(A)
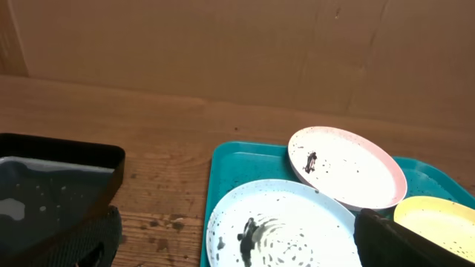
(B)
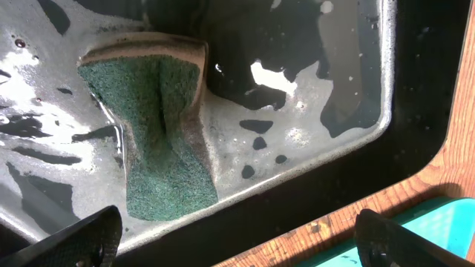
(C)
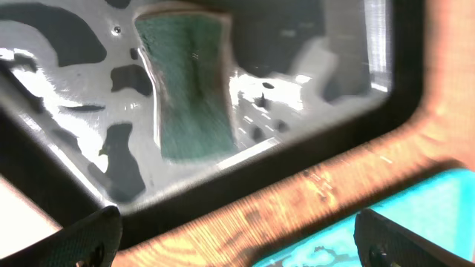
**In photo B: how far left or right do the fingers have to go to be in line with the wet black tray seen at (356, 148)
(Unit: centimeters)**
Right by 9 centimeters.

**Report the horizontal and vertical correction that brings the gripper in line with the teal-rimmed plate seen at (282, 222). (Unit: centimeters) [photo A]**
Right by 6 centimeters; down by 16 centimeters.

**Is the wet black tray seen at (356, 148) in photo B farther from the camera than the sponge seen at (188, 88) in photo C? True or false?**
True.

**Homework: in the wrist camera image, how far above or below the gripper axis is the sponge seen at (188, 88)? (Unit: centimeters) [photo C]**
Up by 3 centimeters.

